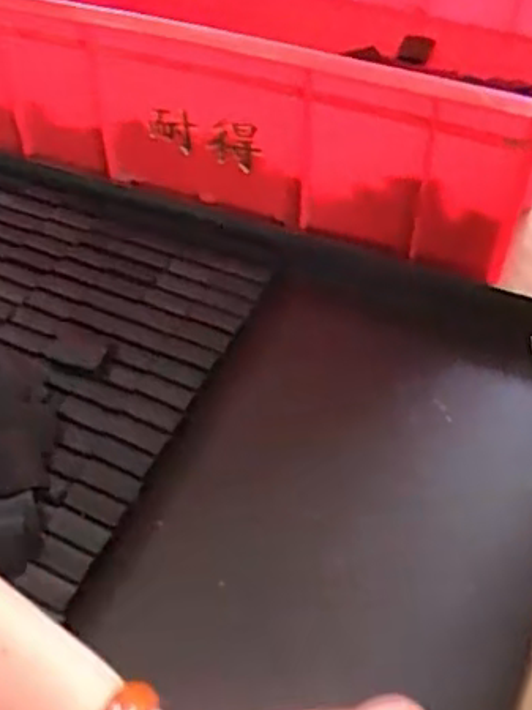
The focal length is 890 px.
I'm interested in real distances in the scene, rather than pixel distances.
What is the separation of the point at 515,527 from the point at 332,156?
223mm

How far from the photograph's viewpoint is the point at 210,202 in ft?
1.937

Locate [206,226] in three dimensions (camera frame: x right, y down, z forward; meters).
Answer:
(-0.039, -0.084, 0.578)

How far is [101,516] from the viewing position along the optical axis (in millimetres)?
441

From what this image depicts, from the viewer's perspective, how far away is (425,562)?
0.440 metres

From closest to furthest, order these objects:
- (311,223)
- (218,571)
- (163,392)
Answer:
(218,571) < (163,392) < (311,223)

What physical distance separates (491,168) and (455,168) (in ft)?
0.063

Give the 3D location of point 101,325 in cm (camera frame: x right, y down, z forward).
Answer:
(-9.7, -1.7, 52.1)

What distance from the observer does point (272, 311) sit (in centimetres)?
53.6

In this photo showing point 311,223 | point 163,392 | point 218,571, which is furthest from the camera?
point 311,223

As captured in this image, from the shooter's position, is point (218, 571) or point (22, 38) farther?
point (22, 38)

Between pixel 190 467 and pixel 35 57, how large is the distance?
284 millimetres

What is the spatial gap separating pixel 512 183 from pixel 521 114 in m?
0.049

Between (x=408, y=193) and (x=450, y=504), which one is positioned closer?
(x=450, y=504)

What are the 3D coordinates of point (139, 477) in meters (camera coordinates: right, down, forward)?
(-0.064, 0.061, 0.455)

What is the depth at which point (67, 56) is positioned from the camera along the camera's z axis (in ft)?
1.746

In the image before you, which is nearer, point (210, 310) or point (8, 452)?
point (8, 452)

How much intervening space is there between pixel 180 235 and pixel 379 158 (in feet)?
0.469

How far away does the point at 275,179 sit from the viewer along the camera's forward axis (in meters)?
0.554

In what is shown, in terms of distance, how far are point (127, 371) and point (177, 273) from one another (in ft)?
0.275

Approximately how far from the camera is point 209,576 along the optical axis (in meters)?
0.434

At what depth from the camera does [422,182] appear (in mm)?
503

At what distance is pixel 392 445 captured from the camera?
483 millimetres
